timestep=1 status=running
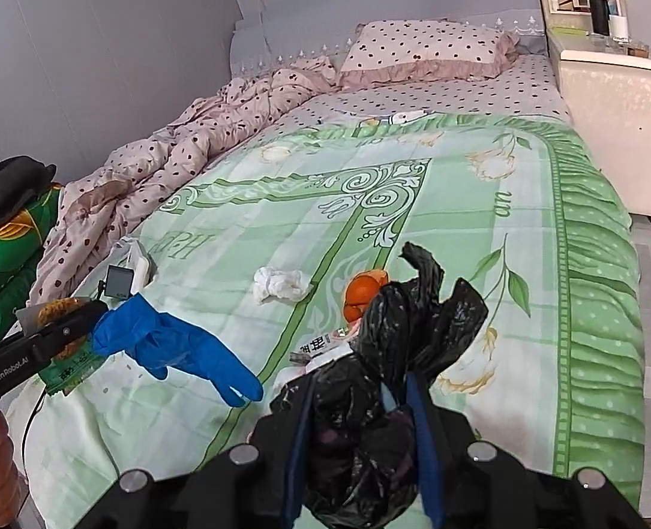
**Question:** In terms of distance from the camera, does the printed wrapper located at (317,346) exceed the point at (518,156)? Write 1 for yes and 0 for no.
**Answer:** 0

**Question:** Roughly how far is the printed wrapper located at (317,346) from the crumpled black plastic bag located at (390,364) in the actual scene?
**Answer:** Approx. 26.0 cm

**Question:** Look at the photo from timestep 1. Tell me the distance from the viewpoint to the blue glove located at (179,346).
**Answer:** Approx. 23.1 cm

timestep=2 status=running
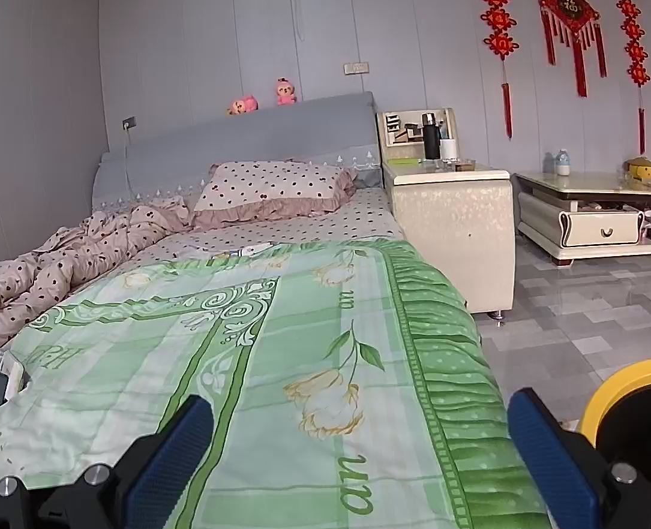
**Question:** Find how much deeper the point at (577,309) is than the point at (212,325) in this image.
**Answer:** Approx. 72.2 cm

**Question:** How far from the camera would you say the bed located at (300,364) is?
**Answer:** Approx. 44.7 cm

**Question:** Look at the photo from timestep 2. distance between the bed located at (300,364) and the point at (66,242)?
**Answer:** Approx. 178.9 cm

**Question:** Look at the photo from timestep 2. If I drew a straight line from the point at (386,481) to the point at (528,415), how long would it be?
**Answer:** Approx. 20.9 cm

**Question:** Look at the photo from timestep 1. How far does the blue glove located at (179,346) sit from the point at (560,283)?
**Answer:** Approx. 35.5 cm

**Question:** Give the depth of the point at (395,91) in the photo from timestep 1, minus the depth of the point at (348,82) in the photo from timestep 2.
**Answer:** -81.4 cm

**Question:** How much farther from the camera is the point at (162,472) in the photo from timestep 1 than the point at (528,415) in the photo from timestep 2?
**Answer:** 22.5 cm

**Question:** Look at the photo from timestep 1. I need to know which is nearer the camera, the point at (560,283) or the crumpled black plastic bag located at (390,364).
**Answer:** The crumpled black plastic bag located at (390,364)

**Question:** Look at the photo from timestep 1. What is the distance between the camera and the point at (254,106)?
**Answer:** Approx. 160.1 cm

